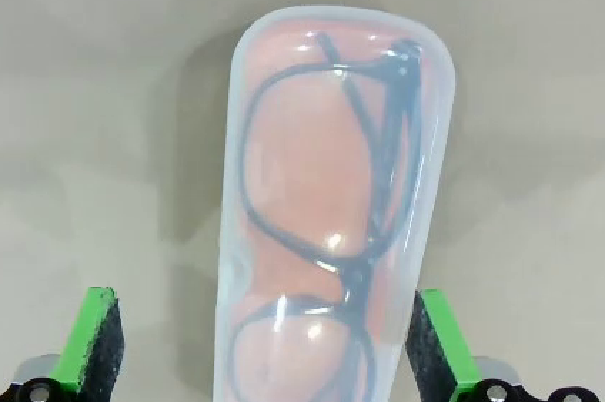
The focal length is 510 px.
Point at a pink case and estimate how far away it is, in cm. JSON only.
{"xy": [323, 177], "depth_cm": 15.7}
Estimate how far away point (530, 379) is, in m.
0.196
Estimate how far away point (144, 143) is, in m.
0.161
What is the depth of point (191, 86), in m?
0.156
